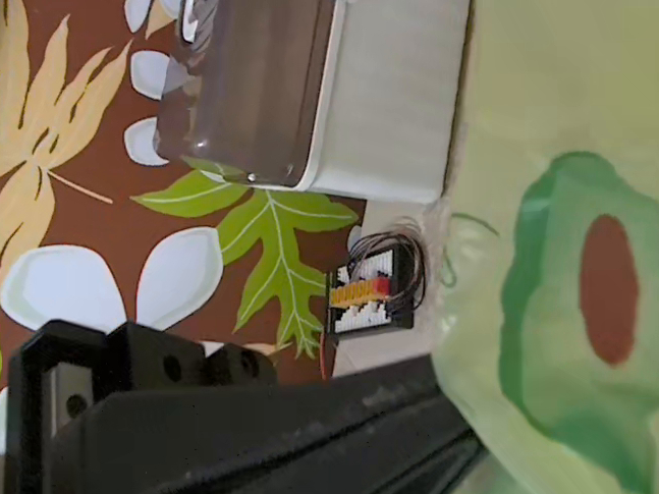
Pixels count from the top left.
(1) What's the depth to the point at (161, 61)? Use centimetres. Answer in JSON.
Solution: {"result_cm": 65.4}
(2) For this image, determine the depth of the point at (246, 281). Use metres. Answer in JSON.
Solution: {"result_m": 0.733}
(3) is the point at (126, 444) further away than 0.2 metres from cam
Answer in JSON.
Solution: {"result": false}
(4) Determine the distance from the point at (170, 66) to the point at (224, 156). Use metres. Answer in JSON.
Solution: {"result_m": 0.164}
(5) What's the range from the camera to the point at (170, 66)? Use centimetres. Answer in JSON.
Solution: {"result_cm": 60.8}
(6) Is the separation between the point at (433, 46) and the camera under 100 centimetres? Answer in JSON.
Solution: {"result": true}
